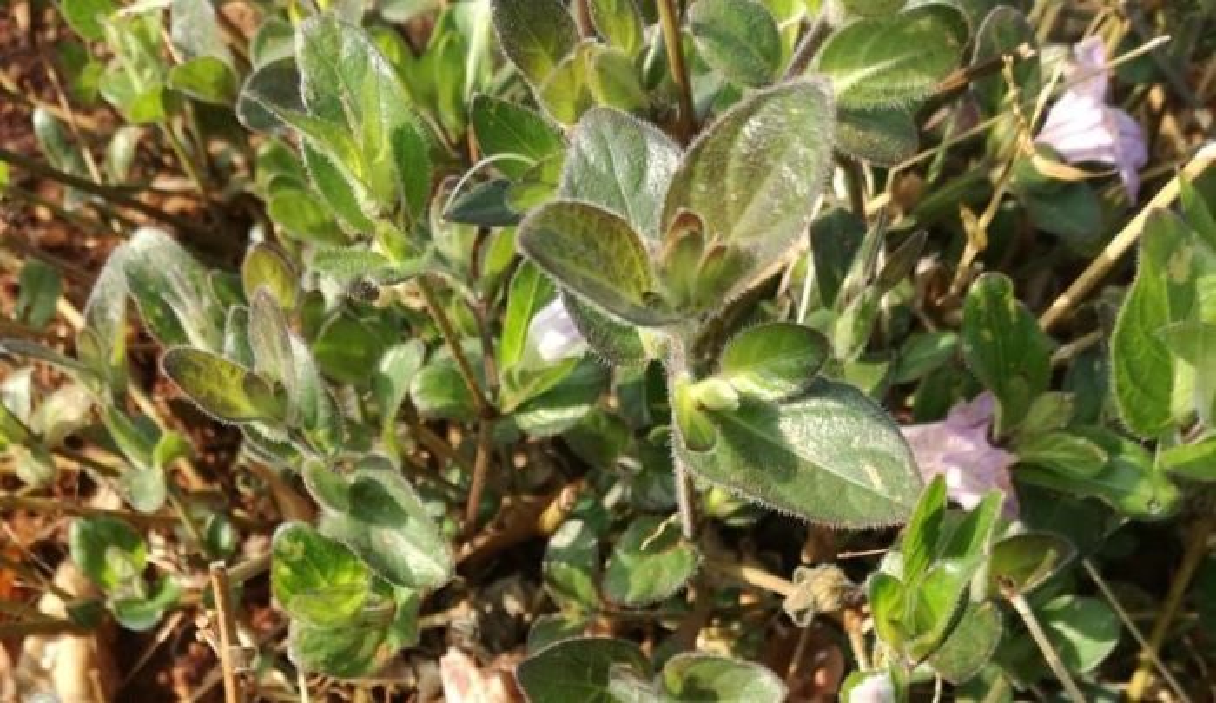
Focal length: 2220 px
[request] Depth estimate for the pale purple flower seen at [1095, 120], please.
[reply] 421mm.
[request] Which one is deeper in the image, the thin twig seen at [454, 348] or the green leaf seen at [815, 459]?
[reply] The thin twig.
[request] I want to know how far the spot at pixel [381, 117] is from the camera.
[reply] 356mm.
[request] What is the distance between the leaf pair seen at [700, 183] and the thin twig seen at [454, 348], measured point to point?
[reply] 86mm.
[request] What distance separates the spot at pixel [356, 170] from the camera?
[reply] 354mm.
